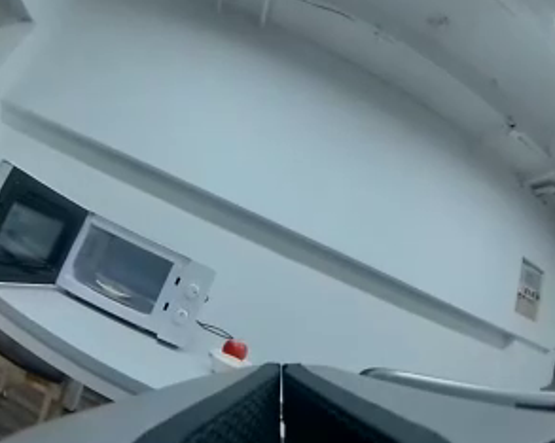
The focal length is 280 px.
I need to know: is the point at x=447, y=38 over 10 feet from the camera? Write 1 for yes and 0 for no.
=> 0
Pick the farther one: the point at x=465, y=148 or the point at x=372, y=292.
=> The point at x=465, y=148
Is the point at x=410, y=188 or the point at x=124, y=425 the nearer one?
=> The point at x=124, y=425
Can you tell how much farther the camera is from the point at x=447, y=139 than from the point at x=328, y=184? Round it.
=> 1 foot
